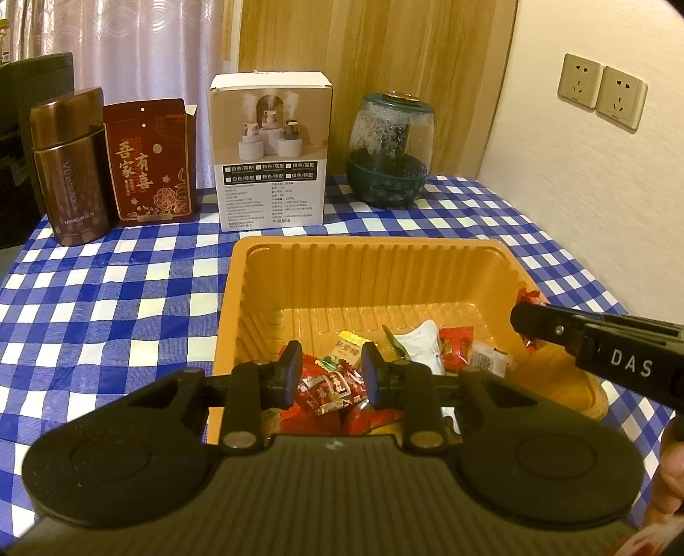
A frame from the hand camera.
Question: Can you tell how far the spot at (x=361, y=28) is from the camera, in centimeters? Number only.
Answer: 38.2

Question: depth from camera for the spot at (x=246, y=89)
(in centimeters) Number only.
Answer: 28.3

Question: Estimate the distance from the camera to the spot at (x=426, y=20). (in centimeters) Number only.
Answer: 39.2

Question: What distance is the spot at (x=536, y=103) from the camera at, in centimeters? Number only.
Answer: 44.9

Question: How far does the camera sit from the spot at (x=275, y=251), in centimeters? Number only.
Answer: 27.2

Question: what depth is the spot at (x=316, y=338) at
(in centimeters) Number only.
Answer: 27.6

